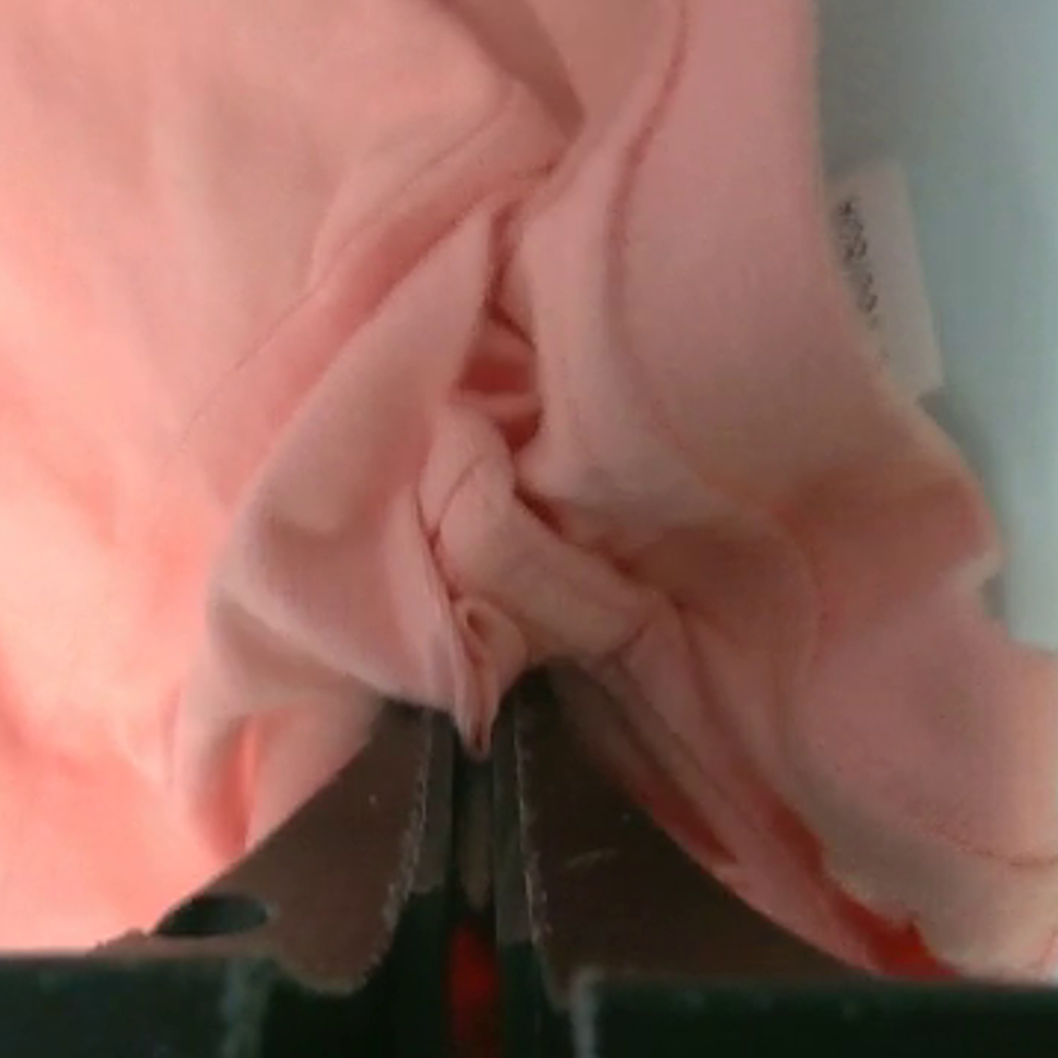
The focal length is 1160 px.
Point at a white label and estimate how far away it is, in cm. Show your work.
Position in the image: (876, 276)
Edge pixels: (862, 169), (908, 398)
Size in the image = sqrt((908 - 862)**2 + (398 - 169)**2) = 234 px
Real size ~ 2.3 cm
Depth = focal length * real size / size in the image = 1160 * 2.3 / 234 = 11.4 cm
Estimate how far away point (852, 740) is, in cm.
13.1
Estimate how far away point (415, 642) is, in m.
0.131
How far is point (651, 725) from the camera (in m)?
0.138
